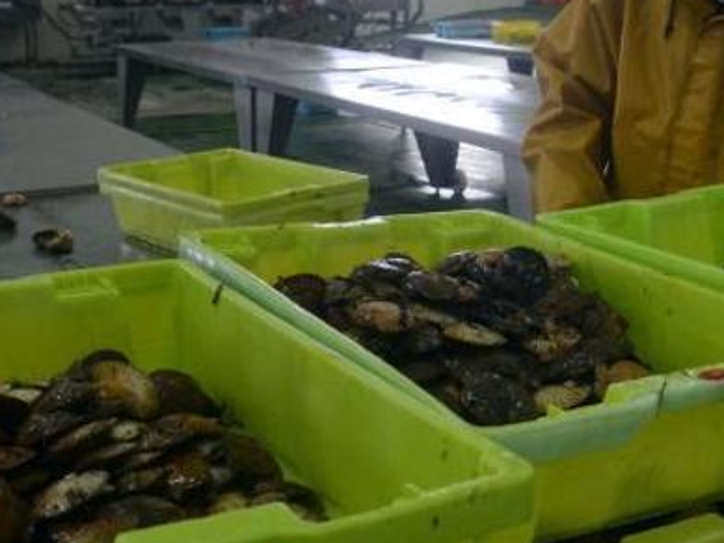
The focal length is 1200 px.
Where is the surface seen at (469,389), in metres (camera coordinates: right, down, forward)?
(0.09, 0.10, 1.04)

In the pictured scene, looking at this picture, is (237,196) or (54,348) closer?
(54,348)

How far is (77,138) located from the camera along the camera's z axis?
369 cm

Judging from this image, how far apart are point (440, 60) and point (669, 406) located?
6632mm

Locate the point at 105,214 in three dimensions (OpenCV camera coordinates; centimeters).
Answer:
(-58, -13, 273)

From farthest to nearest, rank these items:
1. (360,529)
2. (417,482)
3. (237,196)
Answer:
(237,196) → (417,482) → (360,529)

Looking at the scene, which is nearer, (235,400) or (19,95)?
(235,400)

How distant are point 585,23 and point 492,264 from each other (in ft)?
2.92

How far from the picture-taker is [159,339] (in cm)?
134

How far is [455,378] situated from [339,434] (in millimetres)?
147

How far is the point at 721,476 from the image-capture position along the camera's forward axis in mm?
1016

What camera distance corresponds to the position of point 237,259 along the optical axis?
1.39m

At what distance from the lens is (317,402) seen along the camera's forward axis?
102 centimetres

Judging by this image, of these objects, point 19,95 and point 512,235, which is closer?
point 512,235

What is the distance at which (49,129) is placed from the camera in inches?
152

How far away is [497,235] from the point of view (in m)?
1.50

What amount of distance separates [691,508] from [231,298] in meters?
0.47

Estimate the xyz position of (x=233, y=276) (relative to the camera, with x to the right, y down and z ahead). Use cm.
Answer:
(-13, 0, 126)

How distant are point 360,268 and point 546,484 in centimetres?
48

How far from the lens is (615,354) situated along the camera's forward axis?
3.93 feet

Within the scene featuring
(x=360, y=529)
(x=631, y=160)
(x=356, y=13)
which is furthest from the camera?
(x=356, y=13)

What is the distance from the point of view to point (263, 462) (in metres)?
1.03

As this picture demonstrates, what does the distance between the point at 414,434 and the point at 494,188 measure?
18.7 feet
